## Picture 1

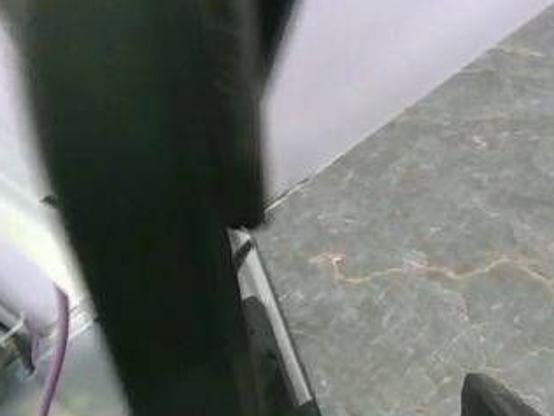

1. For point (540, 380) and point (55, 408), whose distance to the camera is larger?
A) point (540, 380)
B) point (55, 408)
B)
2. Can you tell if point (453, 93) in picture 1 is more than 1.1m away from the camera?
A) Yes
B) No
B)
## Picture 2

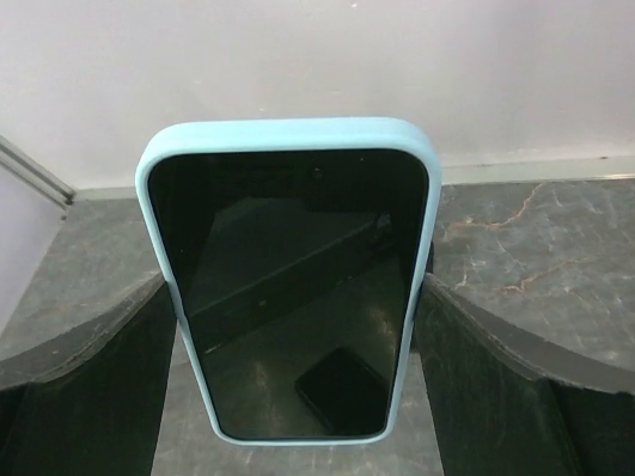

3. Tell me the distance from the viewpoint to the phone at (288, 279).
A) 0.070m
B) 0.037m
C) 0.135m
C)
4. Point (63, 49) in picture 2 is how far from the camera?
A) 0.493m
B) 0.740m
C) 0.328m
A)
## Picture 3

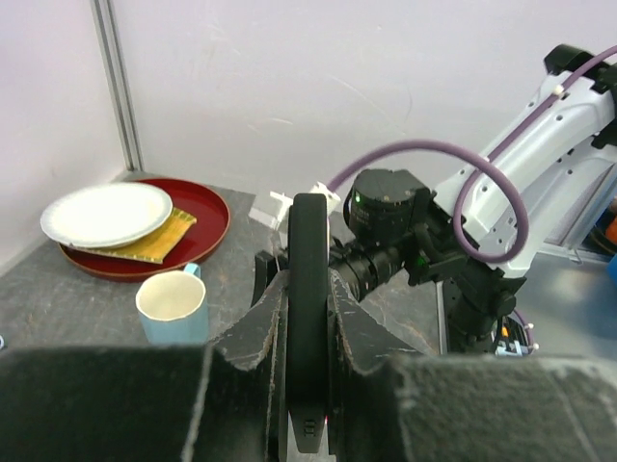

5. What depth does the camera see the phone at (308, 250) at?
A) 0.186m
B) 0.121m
B)
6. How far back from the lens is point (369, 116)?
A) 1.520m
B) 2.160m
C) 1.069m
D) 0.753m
D)
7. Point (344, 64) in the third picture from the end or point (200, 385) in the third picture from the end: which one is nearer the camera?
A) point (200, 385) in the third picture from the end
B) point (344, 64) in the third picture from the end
A)
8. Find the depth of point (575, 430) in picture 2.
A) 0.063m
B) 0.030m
A)
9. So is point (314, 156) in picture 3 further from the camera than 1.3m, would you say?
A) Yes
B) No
B)
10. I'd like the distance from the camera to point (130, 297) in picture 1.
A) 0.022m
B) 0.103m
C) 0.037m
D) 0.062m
D)
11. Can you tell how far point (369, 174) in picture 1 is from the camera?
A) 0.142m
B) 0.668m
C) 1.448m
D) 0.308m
B)
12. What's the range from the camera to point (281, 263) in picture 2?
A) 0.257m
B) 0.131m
B)
